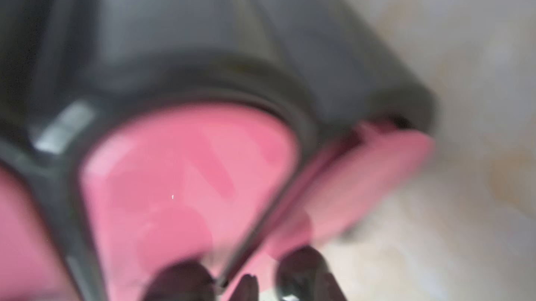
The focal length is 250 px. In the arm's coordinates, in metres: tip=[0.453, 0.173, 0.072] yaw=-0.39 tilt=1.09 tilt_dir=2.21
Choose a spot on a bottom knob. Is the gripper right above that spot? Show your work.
Bottom knob: at (297, 280)
Going straight down, the gripper lands at: (384, 245)
Offset right in the image ≈ -0.011 m
Offset up in the image ≈ -0.010 m
Image right, in the arm's axes = (cos(yaw), sin(yaw)) = (cos(-0.39), sin(-0.39)) = (0.925, -0.380)
Image up, in the arm's axes = (-sin(yaw), cos(yaw)) = (0.380, 0.925)
Move = offset right × image right + offset up × image up = -0.011 × (0.925, -0.380) + (-0.010) × (0.380, 0.925) = (-0.014, -0.005) m
Goal = tip + move = (0.453, 0.173) + (-0.014, -0.005) = (0.439, 0.168) m
Length of the move = √((-0.014)² + (-0.005)²) = 0.015 m
Lined up (within 0.02 m)? 0.015 < 0.02, so yes
